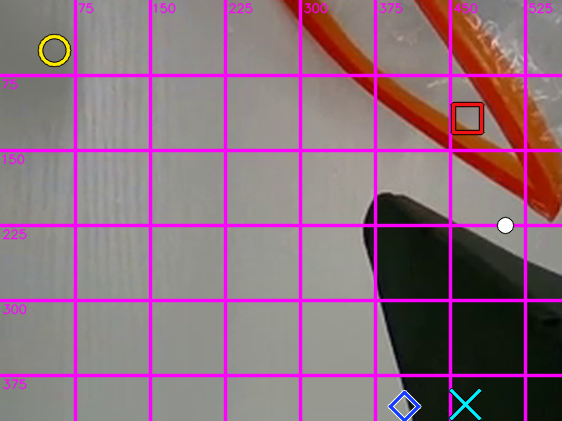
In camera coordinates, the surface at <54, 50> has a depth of 25.5 centimetres.
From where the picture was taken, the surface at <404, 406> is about 35.5 centimetres away.
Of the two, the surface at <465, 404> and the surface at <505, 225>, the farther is the surface at <505, 225>.
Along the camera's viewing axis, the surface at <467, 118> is 32.9 centimetres out.
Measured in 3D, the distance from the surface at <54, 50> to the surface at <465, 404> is 18.3 centimetres.
